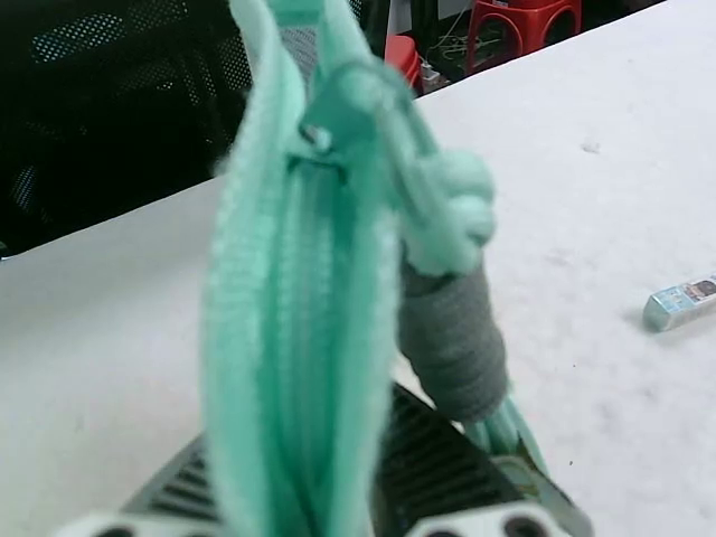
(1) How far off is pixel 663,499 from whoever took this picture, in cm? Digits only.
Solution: 21.9
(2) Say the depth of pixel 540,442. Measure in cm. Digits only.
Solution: 24.4
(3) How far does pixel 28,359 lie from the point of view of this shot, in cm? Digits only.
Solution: 31.8
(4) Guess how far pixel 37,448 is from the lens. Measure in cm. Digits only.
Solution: 27.8
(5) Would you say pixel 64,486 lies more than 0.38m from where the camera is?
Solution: No
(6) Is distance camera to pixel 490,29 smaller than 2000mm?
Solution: Yes
